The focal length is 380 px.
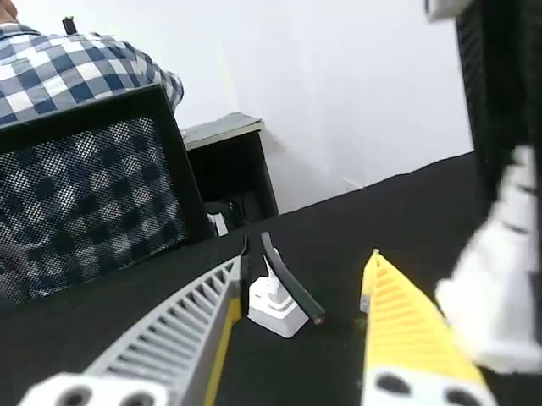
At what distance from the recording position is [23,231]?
20.99 inches

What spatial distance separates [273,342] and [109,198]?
0.392 m

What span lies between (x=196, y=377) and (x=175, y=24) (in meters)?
1.630

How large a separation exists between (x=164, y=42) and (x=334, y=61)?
674 millimetres

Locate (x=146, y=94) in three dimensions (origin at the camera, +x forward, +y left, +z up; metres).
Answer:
(0.512, 0.153, 0.139)

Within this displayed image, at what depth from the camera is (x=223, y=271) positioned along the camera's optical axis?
12.1 cm

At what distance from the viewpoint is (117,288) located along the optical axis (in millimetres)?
369

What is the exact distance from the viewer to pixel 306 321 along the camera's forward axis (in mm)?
253

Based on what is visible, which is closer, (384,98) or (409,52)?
(409,52)

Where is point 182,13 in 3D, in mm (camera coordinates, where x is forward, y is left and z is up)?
(1497, 306, 721)

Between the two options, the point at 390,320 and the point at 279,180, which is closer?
the point at 390,320

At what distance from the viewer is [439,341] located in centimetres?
8.8

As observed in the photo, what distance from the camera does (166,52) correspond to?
154.7 cm

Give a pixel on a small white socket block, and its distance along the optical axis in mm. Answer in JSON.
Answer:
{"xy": [275, 311], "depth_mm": 243}

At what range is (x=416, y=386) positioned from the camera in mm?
76

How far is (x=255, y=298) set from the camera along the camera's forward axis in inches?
10.26

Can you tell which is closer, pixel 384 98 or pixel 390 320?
pixel 390 320

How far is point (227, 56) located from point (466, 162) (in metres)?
1.302
